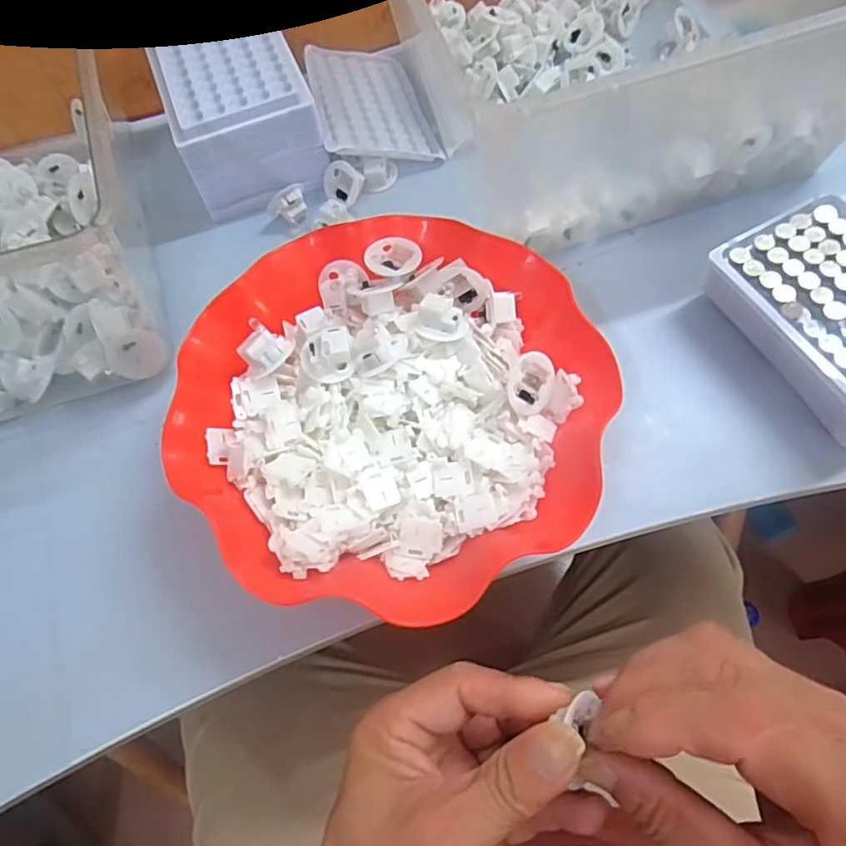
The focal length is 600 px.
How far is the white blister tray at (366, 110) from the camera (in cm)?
47.3
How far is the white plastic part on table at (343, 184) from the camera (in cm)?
45.4
